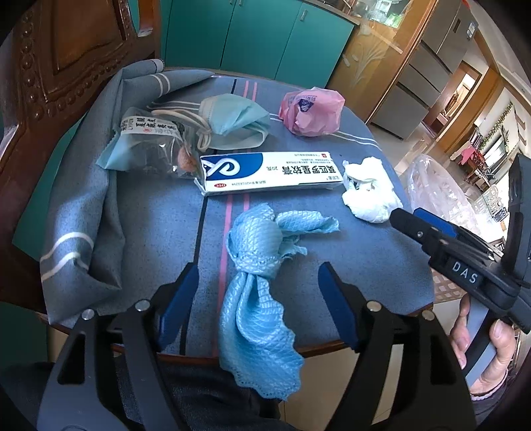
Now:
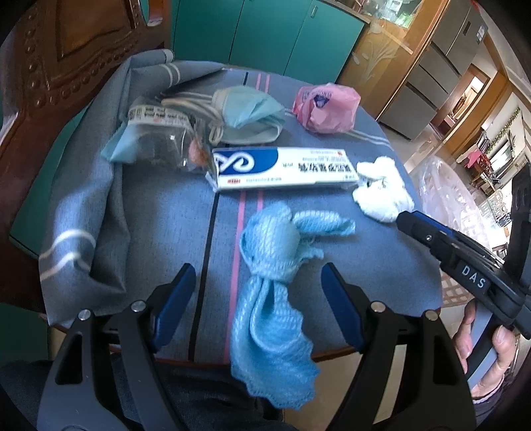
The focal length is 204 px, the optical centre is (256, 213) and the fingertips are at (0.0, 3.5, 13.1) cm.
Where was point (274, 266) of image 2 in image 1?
[256, 261]
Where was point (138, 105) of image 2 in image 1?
[130, 116]
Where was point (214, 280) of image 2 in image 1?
[204, 278]
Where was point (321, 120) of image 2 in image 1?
[305, 124]
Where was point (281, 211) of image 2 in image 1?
[264, 211]
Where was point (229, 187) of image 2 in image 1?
[216, 191]
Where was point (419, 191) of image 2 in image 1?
[408, 189]
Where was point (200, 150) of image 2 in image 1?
[188, 157]
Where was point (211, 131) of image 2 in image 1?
[200, 138]
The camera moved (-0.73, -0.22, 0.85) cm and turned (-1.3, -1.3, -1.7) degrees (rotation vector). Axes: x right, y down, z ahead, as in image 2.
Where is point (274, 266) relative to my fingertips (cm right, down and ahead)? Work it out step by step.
In image 1: (256, 261)
Lens distortion: small
With the camera's turn undone = (256, 261) rotated by (1.3, 1.3, 1.7) degrees = (259, 256)
Shift in x = 259 - 274 = -15 px
Pixels from centre = 259 - 256 = 3 px
Depth = (focal length × move right - pixels from centre × move ahead) / shift = (204 × (-0.73) - 3 × 0.85) / (-15) = (-148.92 - 2.55) / (-15) = -151.47 / (-15) = 10.1 cm
Right of the camera = (x - centre x) × depth / focal length = (274 - 256) × 10.1 / 204 = 0.9 cm
Down from the camera = (y - centre y) × depth / focal length = (266 - 213) × 10.1 / 204 = 2.6 cm
From the fingertips = (right, down, depth) - fingertips = (0.9, 2.6, 10.1) - (0.0, 3.5, 13.1) = (0.9, -0.9, -3.0) cm
Between the fingers? maybe
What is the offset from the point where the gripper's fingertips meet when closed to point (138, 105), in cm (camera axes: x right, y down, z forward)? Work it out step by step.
In image 1: (130, 116)
Lens distortion: too large to triangulate
Estimated depth ≈ 12.2 cm
Right of the camera ≈ -9.1 cm
Down from the camera ≈ -8.4 cm
From the fingertips = (right, down, depth) - fingertips = (-9.1, -8.4, 12.2) - (0.0, 3.5, 13.1) = (-9.1, -11.9, -0.9) cm
Between the fingers? no
